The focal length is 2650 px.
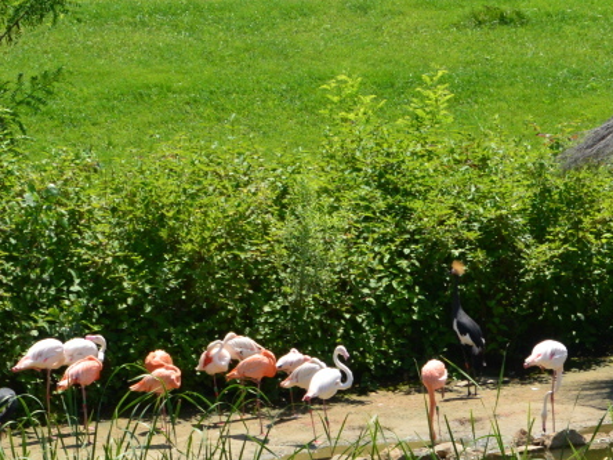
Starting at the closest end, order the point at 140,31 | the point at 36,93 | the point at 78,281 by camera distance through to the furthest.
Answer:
the point at 78,281
the point at 36,93
the point at 140,31

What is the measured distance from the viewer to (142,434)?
17.2 m

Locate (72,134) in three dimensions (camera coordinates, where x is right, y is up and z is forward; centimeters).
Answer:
(-319, 130, 3618)

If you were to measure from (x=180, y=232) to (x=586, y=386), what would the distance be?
3186 millimetres

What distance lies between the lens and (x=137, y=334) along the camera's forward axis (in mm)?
19141

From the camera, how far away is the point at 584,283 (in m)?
21.1

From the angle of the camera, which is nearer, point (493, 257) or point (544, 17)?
point (493, 257)

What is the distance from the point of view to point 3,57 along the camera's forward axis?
4308 centimetres

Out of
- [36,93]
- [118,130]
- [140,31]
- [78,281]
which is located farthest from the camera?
[140,31]

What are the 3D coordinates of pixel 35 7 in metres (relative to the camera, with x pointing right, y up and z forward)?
(-2.39, 1.96, 23.38)

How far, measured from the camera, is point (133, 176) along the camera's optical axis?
1982 centimetres

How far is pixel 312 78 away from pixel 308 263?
21.5 meters

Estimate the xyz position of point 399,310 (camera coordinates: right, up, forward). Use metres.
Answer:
(0.71, -0.61, 20.24)

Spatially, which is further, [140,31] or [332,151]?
[140,31]

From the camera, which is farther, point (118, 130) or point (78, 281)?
point (118, 130)

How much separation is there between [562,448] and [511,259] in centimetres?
567

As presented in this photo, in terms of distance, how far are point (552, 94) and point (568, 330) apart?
17364 mm

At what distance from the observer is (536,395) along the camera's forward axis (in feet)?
63.1

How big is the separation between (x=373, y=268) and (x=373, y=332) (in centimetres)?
48

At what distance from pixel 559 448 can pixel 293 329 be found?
4.72 meters

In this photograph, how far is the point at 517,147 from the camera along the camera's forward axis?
22337 mm

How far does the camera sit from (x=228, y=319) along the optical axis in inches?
765

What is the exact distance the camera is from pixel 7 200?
61.5ft
